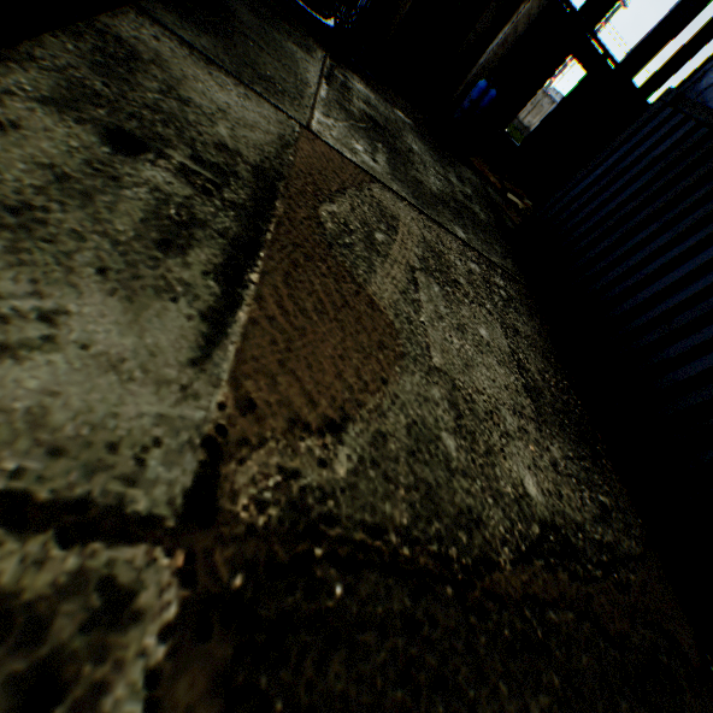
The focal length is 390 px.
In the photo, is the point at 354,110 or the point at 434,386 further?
the point at 354,110

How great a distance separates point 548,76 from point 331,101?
65.7 ft

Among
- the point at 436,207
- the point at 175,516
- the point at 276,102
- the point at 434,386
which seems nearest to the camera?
the point at 175,516

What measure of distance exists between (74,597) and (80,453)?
46cm

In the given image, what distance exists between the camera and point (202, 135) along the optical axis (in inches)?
119

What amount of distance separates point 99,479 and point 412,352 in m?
2.18

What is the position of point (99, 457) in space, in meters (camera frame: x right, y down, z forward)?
(-0.94, 0.37, 1.44)

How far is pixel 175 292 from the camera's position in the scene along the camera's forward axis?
80.3 inches

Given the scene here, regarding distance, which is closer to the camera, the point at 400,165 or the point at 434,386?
the point at 434,386

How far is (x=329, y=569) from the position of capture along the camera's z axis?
1700mm

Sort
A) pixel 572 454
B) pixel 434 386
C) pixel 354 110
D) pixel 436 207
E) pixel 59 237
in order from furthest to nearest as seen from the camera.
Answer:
1. pixel 354 110
2. pixel 436 207
3. pixel 572 454
4. pixel 434 386
5. pixel 59 237

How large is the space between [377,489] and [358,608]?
56 centimetres

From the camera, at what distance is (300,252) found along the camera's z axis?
2.91m

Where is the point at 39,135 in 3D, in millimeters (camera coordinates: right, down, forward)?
(-1713, -1197, 2094)

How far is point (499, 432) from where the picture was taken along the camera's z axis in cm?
312

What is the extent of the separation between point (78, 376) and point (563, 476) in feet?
11.6

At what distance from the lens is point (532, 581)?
239 centimetres

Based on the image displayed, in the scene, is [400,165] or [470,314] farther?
[400,165]

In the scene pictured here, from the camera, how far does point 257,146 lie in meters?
3.44

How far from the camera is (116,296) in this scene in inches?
72.1

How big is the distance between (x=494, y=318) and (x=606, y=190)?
3546 millimetres

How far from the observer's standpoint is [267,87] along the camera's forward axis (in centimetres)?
438

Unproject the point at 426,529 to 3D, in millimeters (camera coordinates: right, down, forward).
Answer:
(390, 948, 2134)
